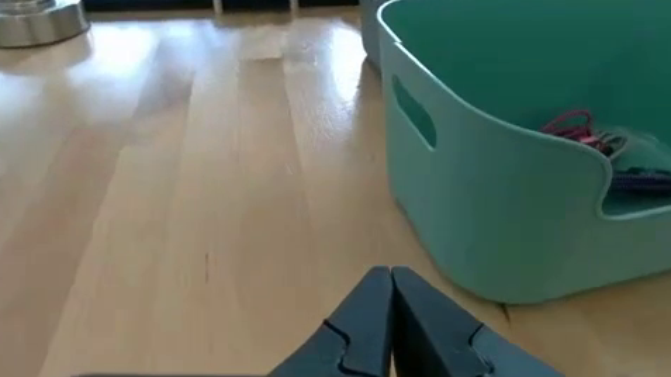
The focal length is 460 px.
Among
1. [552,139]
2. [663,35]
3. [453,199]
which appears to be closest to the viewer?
[552,139]

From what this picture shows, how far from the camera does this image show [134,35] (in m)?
0.57

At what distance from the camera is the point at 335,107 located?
43.4 cm

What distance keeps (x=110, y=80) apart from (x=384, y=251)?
351mm

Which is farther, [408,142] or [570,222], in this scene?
[408,142]

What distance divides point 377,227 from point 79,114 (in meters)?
0.30

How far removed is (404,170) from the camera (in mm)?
283

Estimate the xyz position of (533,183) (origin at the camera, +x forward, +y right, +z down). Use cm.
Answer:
(18.0, 7.9, -0.2)

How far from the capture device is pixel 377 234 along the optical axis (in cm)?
29.6

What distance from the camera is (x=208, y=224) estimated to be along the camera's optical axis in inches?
11.83

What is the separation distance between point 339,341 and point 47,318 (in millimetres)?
234

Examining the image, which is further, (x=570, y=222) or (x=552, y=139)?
(x=570, y=222)

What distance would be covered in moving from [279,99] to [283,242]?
0.20 metres

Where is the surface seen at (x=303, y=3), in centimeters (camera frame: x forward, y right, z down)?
(68.2, -4.7, -27.2)

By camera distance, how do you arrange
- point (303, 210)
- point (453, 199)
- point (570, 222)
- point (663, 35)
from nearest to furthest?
1. point (570, 222)
2. point (453, 199)
3. point (303, 210)
4. point (663, 35)

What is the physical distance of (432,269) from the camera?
273mm

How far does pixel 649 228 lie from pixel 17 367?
1.010 ft

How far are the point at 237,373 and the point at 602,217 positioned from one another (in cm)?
18.0

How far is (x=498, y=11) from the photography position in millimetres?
321

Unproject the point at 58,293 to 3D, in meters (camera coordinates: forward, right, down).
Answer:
(0.252, -0.154, 0.058)

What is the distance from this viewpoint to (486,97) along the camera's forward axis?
14.14 inches

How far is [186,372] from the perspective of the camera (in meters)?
0.22

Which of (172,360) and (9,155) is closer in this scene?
(172,360)
